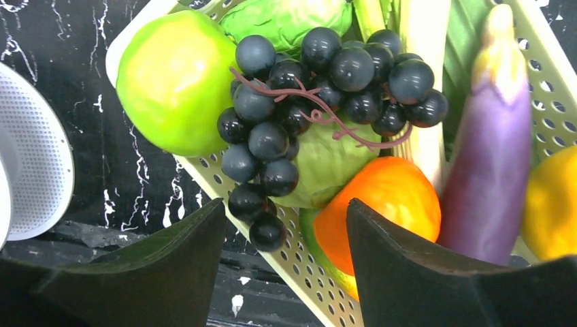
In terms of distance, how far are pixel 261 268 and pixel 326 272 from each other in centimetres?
8.3

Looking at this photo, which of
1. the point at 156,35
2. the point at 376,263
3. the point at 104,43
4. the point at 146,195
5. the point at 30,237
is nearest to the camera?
the point at 376,263

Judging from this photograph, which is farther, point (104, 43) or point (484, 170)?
point (104, 43)

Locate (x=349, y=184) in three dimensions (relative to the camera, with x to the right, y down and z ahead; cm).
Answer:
(3.4, 1.0, 16.5)

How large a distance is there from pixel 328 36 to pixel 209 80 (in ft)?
0.196

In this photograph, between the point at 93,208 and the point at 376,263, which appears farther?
the point at 93,208

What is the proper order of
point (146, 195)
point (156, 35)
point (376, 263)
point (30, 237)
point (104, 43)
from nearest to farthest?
point (376, 263), point (156, 35), point (104, 43), point (146, 195), point (30, 237)

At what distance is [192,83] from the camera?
139 millimetres

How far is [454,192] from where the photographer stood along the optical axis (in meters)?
0.168

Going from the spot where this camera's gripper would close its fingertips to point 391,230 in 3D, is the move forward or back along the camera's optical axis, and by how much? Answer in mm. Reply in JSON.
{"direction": "back", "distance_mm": 50}

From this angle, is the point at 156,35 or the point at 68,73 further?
the point at 68,73

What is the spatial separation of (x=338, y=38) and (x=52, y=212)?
1.123ft

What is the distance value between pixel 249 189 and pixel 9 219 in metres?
0.238

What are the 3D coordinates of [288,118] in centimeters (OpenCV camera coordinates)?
(0.0, -2.1, 12.8)

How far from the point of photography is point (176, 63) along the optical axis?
13.7 cm

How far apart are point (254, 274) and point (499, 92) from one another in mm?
267

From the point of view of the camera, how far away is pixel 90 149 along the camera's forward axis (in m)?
0.287

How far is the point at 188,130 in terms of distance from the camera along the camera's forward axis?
15.0cm

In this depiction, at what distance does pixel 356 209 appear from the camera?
0.128 m

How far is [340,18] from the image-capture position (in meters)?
0.155

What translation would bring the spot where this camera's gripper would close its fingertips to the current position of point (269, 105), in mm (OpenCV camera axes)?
(-6, -44, -28)

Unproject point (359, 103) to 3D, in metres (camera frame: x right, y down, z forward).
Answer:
(0.031, -0.027, 0.128)

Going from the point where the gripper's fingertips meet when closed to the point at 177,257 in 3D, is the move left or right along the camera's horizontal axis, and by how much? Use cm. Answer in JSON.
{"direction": "left", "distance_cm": 3.1}

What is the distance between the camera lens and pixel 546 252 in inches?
6.13

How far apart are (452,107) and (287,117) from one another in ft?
0.397

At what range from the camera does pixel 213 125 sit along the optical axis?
15.5cm

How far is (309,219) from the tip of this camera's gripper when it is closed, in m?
0.086
